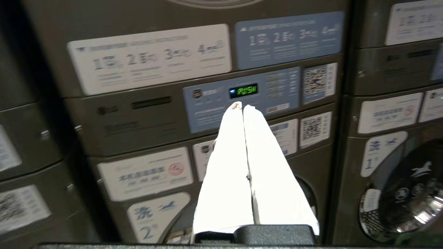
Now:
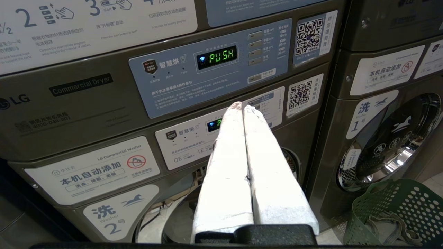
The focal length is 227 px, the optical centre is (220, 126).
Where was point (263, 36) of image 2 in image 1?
[277, 78]
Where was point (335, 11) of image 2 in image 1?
[335, 63]
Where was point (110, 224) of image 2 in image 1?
[145, 228]
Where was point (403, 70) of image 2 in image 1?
[405, 113]
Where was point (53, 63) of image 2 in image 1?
[138, 87]
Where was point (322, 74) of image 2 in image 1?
[329, 112]
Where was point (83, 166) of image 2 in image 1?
[138, 166]
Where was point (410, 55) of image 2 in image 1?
[410, 100]
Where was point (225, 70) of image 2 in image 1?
[249, 101]
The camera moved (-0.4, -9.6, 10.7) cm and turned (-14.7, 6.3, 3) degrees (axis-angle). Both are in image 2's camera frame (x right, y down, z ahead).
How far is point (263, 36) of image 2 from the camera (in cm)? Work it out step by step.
In image 1: (277, 78)
Lens distortion: small
With the camera's turn undone = (277, 78) rotated by (14.7, -6.3, -3) degrees = (251, 11)
Shift in y = 11 - 36 = -25 px
Pixels from centre = 11 - 126 = -115 px
Depth = (focal length * move down - pixels from centre * move ahead) / shift = (227 * (-9.6) - (-115) * 10.7) / (-25) = (-2179.2 - (-1230.5)) / (-25) = -948.7 / (-25) = 37.9 cm
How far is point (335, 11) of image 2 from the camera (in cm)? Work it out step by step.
In image 1: (335, 63)
Lens distortion: small
With the camera's turn undone = (335, 63) rotated by (14.7, -6.3, -3) degrees = (311, -7)
Shift in x = 311 - 335 = -24 px
Pixels from centre = 311 - 220 = 91 px
Depth = (focal length * move right - pixels from centre * move ahead) / shift = (227 * (-0.4) - 91 * 10.7) / (-24) = (-90.8 - 973.7) / (-24) = -1064.5 / (-24) = 44.4 cm
